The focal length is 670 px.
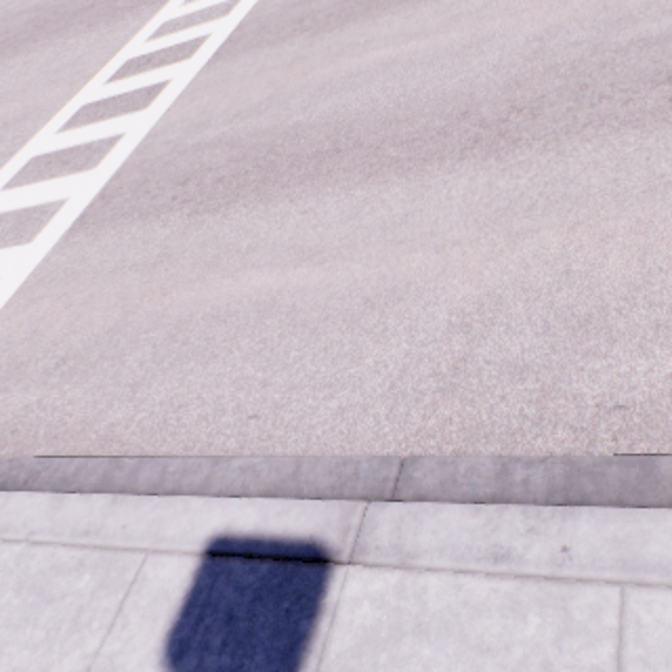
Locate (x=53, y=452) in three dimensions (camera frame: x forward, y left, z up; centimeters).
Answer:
(532, 203, -88)

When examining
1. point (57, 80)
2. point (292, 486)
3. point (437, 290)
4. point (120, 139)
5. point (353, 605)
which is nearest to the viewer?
point (353, 605)

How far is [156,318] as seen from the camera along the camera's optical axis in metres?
6.01

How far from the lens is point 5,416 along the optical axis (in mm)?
5970

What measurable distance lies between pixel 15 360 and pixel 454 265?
418 cm

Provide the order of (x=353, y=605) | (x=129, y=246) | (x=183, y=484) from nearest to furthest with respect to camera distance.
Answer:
(x=353, y=605), (x=183, y=484), (x=129, y=246)

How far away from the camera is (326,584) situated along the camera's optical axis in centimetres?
312

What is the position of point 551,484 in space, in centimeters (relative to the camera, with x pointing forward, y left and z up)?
(313, -106, -73)

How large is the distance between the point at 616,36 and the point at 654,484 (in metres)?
4.70

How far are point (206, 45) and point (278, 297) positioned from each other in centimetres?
715

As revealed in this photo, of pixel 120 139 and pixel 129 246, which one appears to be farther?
pixel 120 139

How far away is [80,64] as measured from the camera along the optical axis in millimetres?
13506

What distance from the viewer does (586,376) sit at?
3542 mm

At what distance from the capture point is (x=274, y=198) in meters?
6.60

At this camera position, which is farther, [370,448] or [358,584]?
[370,448]

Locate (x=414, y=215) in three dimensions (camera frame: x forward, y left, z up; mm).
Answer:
(5372, -657, 954)

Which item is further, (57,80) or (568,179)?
(57,80)

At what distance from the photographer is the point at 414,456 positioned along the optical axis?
3633mm

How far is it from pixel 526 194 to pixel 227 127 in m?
4.53

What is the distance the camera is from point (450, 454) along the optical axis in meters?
3.62

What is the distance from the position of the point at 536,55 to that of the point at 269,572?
5.35 meters

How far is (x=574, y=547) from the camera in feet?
8.66

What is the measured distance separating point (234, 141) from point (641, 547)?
6.64 meters
